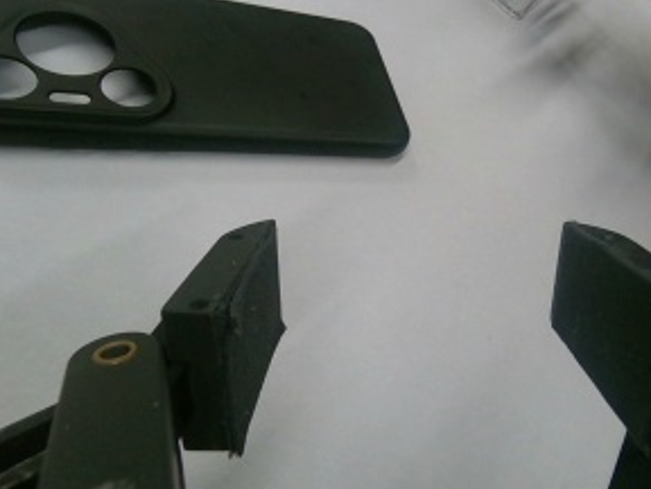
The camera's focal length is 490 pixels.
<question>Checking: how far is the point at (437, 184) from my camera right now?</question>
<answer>222 millimeters.</answer>
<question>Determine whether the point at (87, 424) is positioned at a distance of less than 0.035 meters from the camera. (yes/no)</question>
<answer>No.</answer>
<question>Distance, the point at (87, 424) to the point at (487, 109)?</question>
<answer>Close to 254 millimeters.</answer>
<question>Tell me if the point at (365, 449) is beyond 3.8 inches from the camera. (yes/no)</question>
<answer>Yes.</answer>
